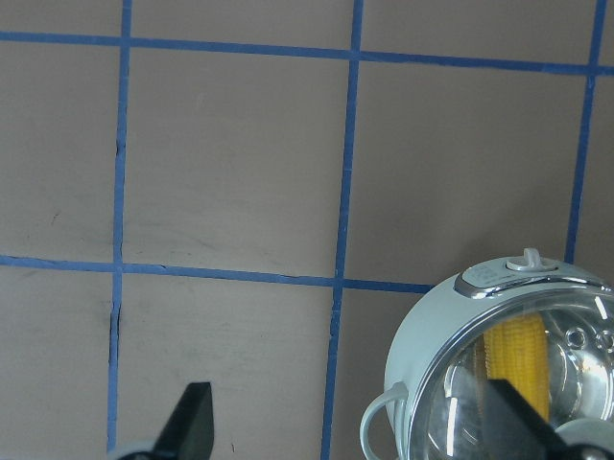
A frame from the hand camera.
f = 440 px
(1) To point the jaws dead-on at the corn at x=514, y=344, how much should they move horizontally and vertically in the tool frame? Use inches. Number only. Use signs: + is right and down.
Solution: (6.5, 2.5)
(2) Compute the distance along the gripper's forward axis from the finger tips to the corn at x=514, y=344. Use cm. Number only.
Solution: 21.7
